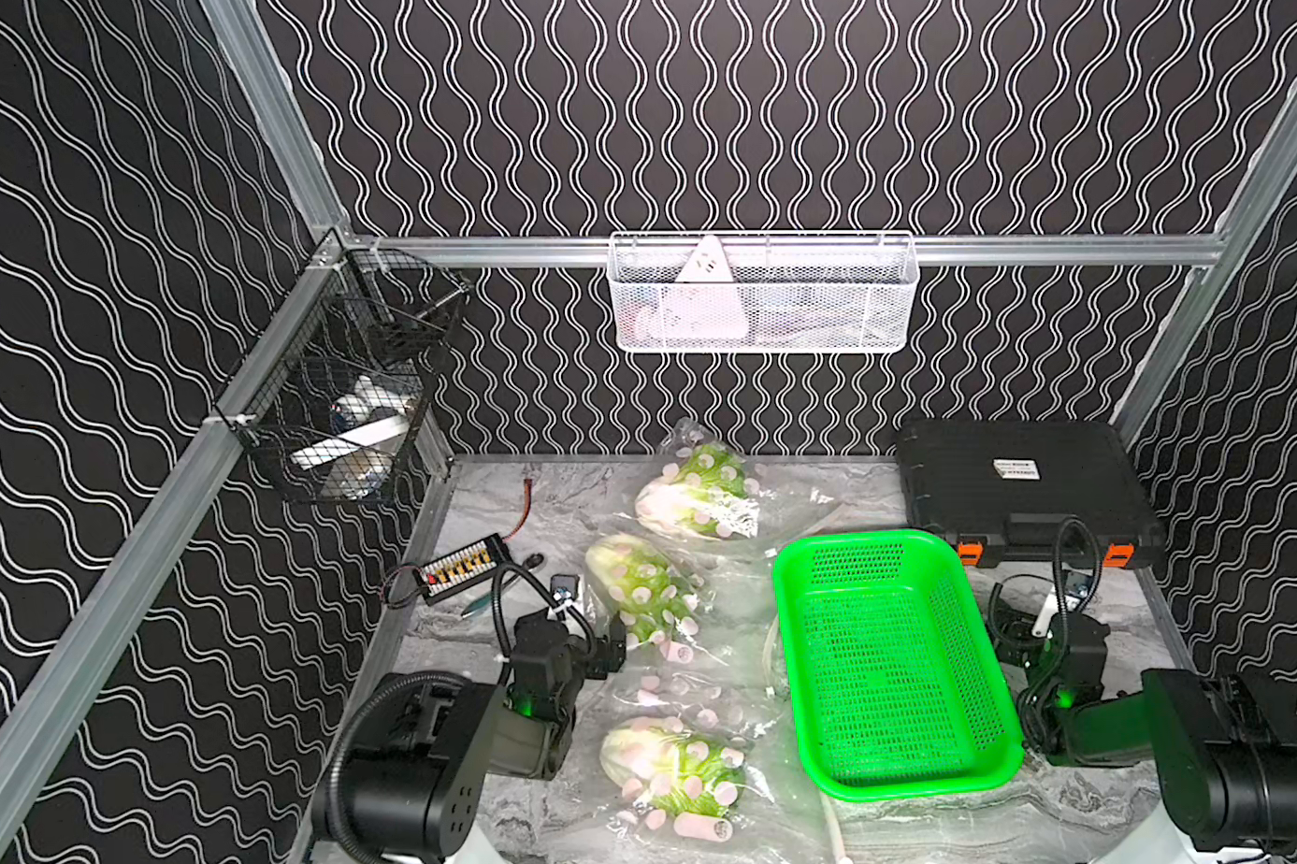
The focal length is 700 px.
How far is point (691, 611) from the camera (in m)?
0.94
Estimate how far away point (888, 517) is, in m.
1.16
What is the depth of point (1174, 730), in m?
0.51
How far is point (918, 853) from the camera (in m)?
0.83
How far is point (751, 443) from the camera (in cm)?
125.2
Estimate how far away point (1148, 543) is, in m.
1.02
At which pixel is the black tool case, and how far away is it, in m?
(1006, 492), 1.101 m
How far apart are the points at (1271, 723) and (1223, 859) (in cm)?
10.9
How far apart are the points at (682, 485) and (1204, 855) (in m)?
0.78
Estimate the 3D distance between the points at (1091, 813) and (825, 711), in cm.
34.3
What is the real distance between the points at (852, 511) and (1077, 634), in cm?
46.6
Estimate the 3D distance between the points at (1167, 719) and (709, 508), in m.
0.69
